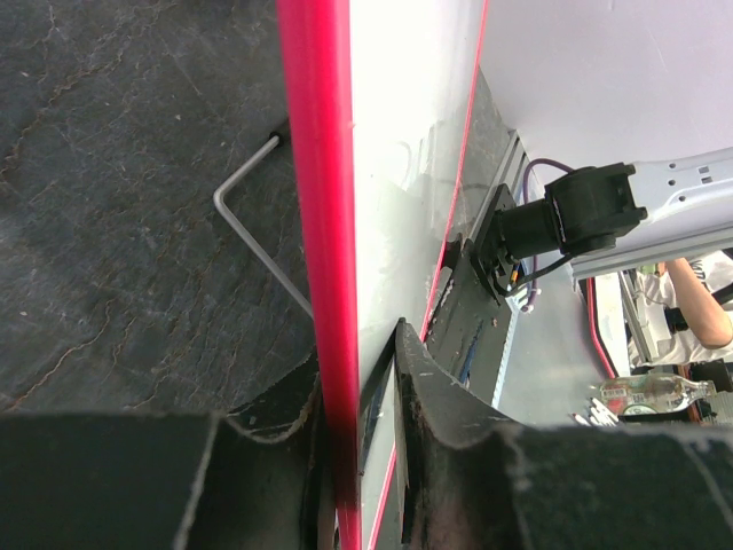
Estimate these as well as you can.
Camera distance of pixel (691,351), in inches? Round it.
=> 50in
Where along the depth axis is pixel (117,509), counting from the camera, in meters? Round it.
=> 0.03m
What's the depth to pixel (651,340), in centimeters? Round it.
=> 137cm
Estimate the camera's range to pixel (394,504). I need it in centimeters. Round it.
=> 28cm
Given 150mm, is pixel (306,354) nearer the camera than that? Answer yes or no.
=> No
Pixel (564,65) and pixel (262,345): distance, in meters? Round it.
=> 0.67m
